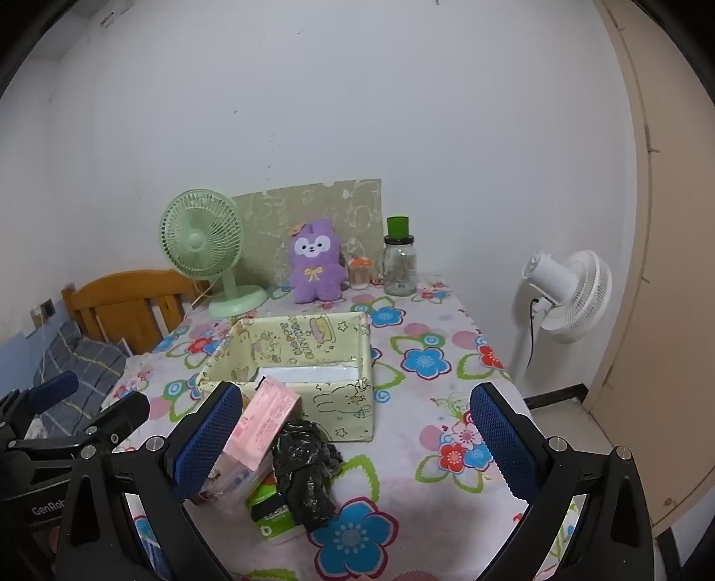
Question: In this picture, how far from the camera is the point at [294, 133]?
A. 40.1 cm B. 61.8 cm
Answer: B.

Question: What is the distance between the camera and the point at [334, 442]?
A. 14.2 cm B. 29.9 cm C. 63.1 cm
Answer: B.

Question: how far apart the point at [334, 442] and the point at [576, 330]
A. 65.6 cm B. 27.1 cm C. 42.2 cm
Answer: A.

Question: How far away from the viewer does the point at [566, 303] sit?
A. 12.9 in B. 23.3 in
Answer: B.

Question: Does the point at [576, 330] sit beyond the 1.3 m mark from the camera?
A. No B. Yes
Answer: A.

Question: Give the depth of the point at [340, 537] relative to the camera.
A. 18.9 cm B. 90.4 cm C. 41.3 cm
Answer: A.

